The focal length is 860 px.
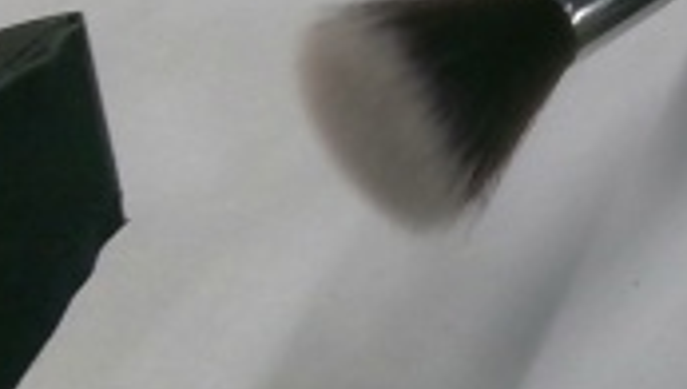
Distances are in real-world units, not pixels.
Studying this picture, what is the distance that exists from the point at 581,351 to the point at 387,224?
4.6cm

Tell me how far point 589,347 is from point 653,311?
15mm

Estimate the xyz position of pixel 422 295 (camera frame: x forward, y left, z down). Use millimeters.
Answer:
(169, -16, 20)

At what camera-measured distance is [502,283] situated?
16.9cm

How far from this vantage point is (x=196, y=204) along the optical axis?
176 millimetres

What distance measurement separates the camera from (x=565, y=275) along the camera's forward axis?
0.170 m

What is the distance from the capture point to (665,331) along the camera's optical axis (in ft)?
0.543

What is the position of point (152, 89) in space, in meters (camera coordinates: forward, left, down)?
(0.184, 0.039, -0.022)

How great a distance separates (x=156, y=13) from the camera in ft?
0.623

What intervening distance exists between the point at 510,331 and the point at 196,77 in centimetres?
8.3

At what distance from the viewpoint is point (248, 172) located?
178 millimetres

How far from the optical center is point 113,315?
169 millimetres

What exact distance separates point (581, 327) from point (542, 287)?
11 millimetres

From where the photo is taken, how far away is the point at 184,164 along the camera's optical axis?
0.179m

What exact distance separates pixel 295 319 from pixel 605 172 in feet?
0.230

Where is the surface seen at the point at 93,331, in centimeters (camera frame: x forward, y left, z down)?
(16.8, 4.5, 2.5)

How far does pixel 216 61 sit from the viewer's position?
18.6 centimetres

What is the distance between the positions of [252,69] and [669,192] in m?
0.092
